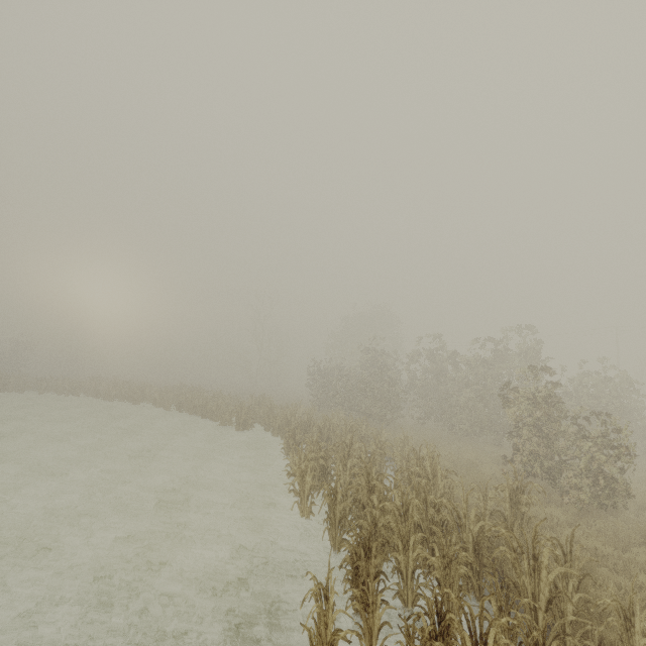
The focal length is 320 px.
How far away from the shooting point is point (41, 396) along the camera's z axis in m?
29.2

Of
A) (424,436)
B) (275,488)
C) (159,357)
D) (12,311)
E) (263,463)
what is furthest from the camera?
(12,311)

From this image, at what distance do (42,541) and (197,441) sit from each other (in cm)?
1097

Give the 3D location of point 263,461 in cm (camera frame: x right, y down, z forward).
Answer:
(-277, 651, 1516)

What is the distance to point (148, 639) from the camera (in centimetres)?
518

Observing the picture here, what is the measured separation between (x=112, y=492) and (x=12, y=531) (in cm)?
288

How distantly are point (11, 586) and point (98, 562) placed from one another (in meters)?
1.37

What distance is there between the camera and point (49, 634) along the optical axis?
5.14 metres

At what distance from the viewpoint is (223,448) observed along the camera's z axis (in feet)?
56.7

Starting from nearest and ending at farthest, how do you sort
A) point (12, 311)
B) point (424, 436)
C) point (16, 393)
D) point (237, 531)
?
1. point (237, 531)
2. point (424, 436)
3. point (16, 393)
4. point (12, 311)

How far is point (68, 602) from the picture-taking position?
583 cm

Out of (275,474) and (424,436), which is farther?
(424,436)

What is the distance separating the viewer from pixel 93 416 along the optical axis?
23578mm

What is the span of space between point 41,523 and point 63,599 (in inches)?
143

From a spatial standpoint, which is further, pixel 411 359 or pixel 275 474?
pixel 411 359

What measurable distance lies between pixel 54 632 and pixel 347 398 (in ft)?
67.9

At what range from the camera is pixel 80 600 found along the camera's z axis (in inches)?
232

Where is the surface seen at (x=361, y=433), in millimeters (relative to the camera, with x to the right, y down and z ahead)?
(1854, 5272, 15406)

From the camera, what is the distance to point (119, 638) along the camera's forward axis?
516 centimetres

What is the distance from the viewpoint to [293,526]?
352 inches

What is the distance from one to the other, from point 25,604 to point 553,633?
8.58 m

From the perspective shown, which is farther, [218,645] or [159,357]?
[159,357]
